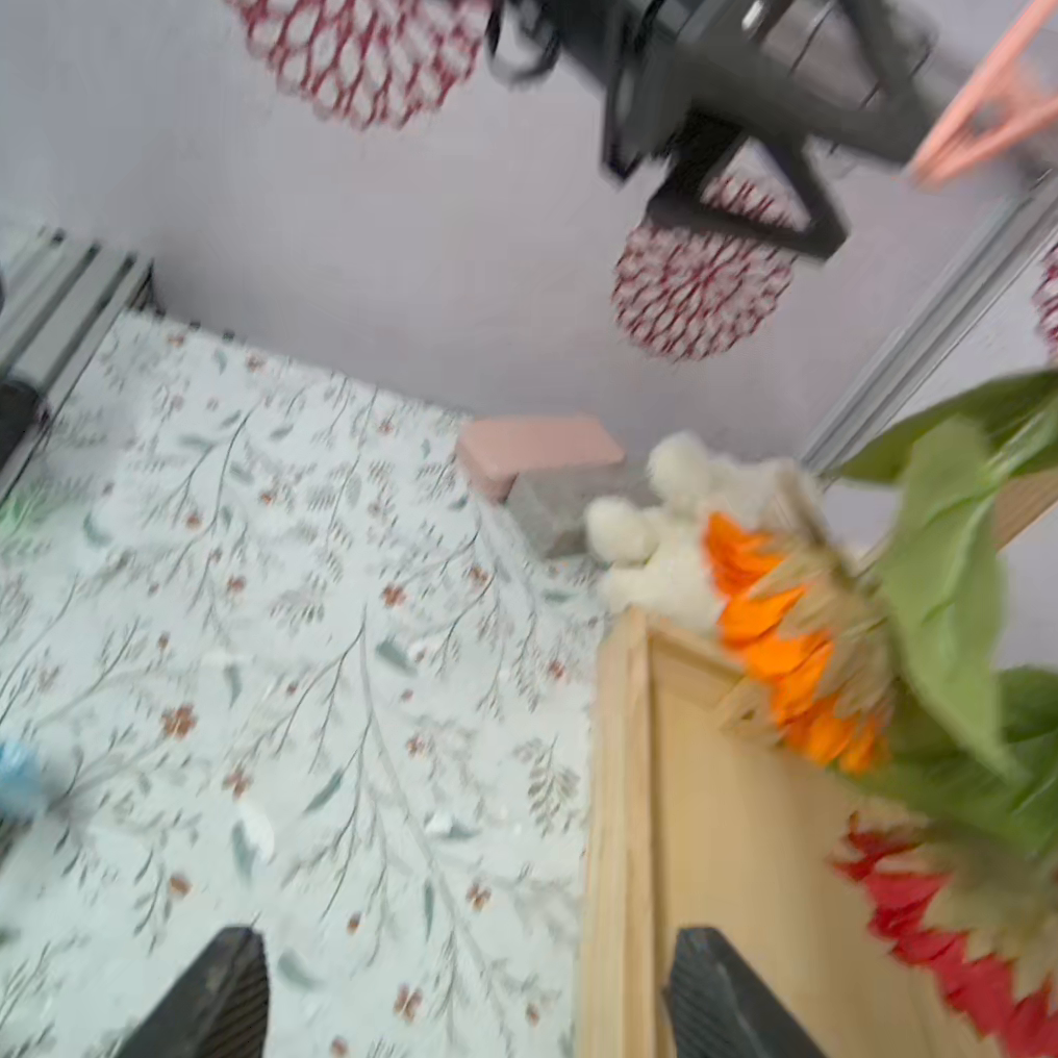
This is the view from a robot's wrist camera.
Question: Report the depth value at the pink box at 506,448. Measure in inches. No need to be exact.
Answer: 24 in

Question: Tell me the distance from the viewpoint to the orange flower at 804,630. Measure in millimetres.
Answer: 205 mm

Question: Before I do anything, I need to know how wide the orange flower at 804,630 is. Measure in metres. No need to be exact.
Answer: 0.04 m

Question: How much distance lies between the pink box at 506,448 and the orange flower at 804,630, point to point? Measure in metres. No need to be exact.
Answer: 0.43 m

